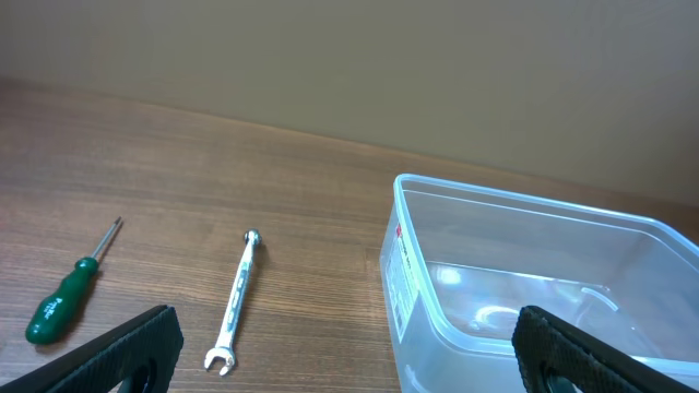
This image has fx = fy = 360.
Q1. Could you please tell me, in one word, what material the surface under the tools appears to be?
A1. Wood.

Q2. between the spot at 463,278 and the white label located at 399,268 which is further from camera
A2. The spot at 463,278

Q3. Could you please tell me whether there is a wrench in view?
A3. Yes, there is.

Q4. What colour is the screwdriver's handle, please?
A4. Dark green.

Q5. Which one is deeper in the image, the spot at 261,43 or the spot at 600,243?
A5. The spot at 261,43

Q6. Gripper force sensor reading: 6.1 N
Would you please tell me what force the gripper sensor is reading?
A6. The gripper force sensor is reading 6.1 N.

